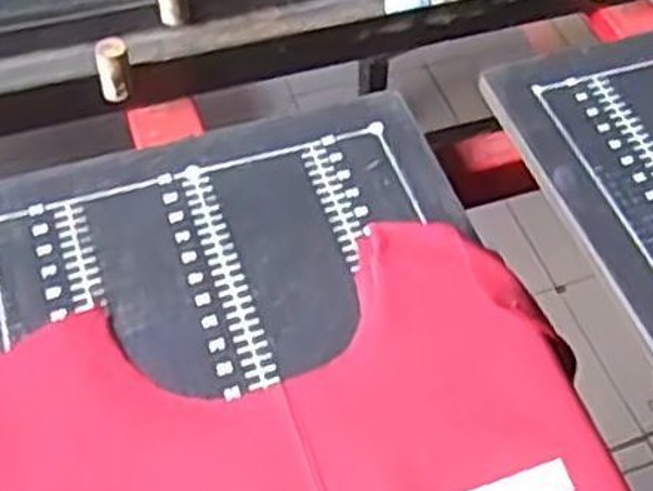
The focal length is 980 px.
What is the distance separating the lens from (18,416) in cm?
66.5

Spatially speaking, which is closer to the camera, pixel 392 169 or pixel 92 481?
pixel 92 481

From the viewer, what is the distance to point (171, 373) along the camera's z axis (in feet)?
2.283

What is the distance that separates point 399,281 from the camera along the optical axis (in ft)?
2.423

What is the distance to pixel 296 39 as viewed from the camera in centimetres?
90.2

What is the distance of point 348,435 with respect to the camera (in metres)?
0.664

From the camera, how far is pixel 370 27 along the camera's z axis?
2.911ft

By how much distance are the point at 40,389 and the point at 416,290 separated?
270 millimetres

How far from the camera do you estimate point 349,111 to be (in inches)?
33.83

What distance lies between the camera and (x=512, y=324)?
0.714 metres

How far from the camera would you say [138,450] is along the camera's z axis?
2.150 feet

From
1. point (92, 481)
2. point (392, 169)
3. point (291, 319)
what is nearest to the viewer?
point (92, 481)

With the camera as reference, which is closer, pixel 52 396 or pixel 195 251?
pixel 52 396

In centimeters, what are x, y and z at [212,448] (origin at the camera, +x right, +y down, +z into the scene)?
(-7.3, 13.1, 66.0)

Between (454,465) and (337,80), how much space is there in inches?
68.32

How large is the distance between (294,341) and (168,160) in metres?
0.201

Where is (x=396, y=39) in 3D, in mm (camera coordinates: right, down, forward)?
(66, -193, 903)

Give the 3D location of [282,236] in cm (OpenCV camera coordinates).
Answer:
(-3.4, -0.8, 77.5)

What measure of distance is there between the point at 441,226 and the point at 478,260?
4.1 cm

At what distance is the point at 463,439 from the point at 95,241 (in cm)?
31.6

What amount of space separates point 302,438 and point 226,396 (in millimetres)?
63

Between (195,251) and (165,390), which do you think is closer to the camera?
(165,390)

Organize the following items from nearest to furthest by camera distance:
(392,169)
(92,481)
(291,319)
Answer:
1. (92,481)
2. (291,319)
3. (392,169)
